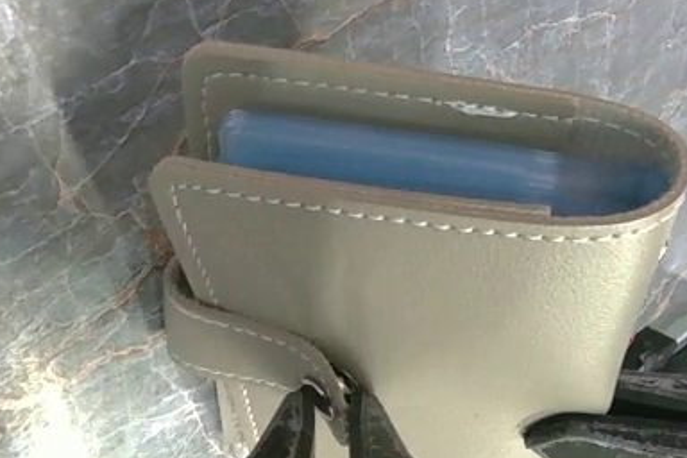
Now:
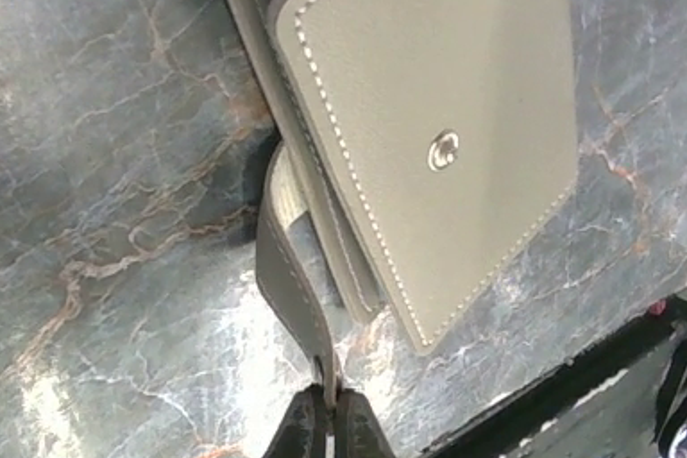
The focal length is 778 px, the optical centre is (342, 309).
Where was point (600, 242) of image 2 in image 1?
hidden
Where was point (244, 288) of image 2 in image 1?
[175, 395]
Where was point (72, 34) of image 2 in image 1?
out of view
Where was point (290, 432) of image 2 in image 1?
on the gripper
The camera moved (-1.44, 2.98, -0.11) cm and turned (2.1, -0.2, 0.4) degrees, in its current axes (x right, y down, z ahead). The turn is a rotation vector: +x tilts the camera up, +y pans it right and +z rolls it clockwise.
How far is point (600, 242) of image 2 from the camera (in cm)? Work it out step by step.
Same point in image 1: hidden, so can't triangulate
Depth by eye ≈ 28.0 cm
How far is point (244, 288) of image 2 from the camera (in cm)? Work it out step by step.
Same point in image 1: (175, 395)
Lens distortion: small
Corrected for the turn = (175, 395) rotated by (-2.1, 0.2, -0.4) degrees = (178, 425)
Shift in y = 425 - 288 = 137 px
Pixels from centre = 425 - 309 = 116 px
Depth = (focal length * move down - pixels from centre * move ahead) / shift = (778 * 2.98 - 116 * (-0.11)) / 137 = (2318.44 - (-12.76)) / 137 = 2331.2 / 137 = 17.0 cm
